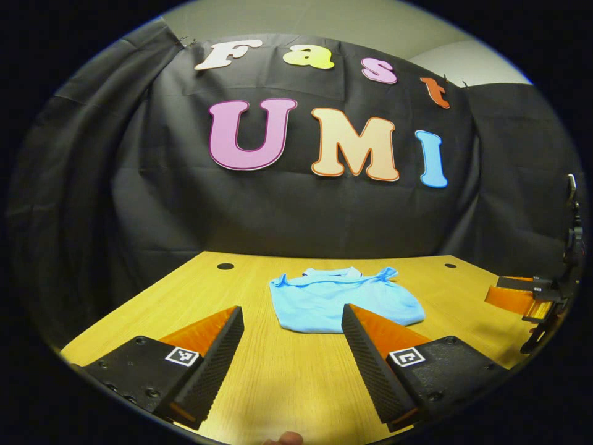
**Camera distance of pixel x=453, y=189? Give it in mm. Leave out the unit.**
625

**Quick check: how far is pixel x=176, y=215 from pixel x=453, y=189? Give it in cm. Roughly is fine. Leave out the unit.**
110

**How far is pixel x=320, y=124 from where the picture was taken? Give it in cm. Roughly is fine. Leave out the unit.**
60

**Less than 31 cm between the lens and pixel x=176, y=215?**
nope

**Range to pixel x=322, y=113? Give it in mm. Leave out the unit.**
599

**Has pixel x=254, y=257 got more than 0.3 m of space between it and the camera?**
yep

